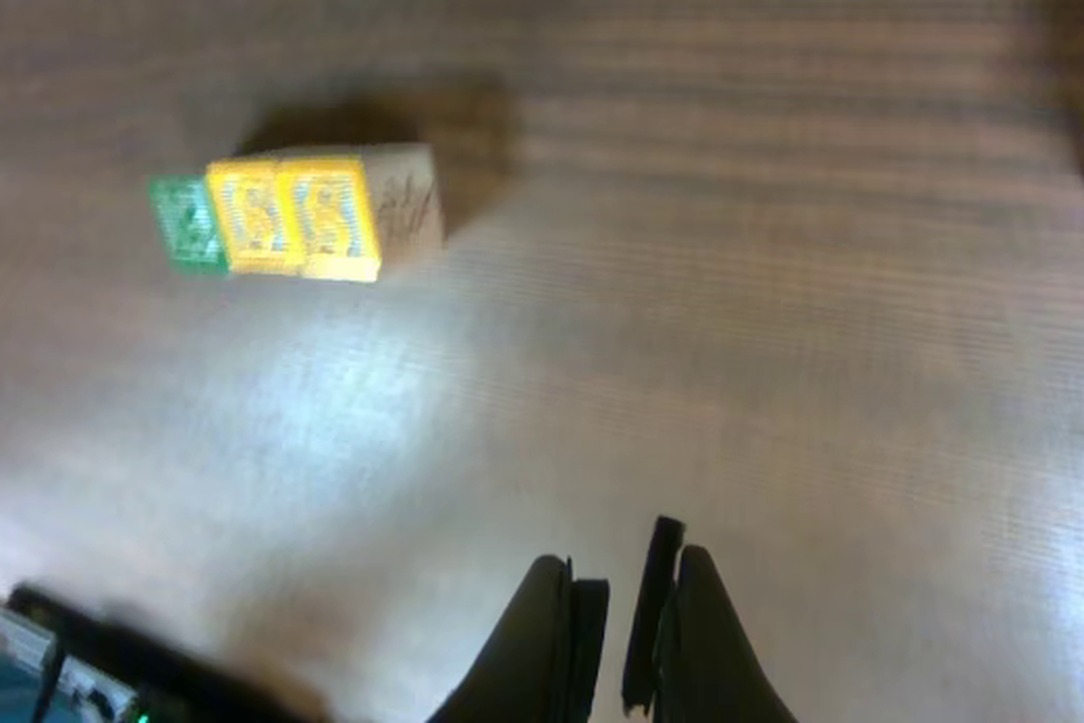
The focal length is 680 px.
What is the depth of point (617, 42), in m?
0.164
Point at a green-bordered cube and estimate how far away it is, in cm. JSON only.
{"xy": [177, 192], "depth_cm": 20.9}
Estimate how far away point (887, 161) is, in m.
0.149
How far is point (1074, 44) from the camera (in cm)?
12.8
